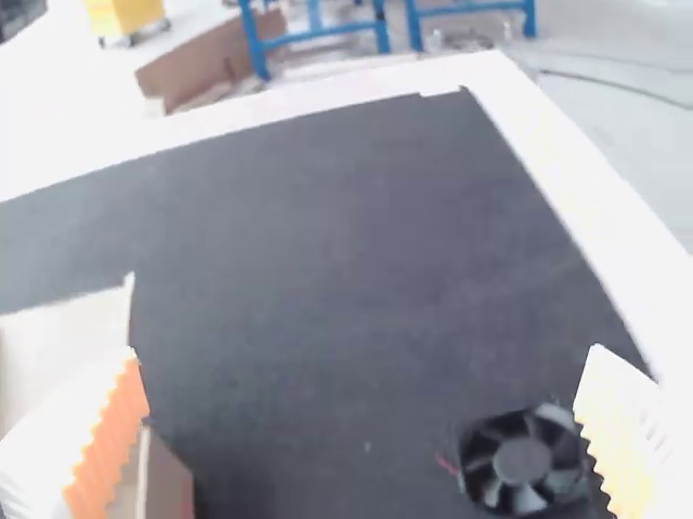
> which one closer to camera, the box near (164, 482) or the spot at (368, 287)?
The box near (164, 482)
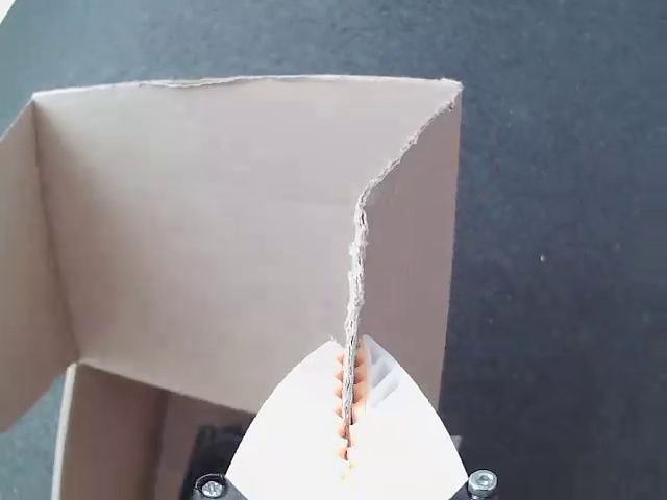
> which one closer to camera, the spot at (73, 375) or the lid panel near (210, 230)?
The lid panel near (210, 230)
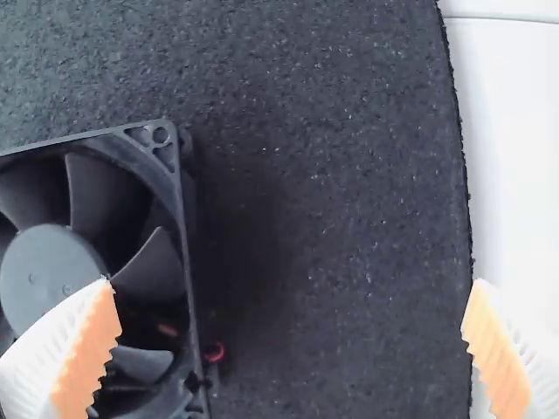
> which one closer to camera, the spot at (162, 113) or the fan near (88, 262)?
The fan near (88, 262)
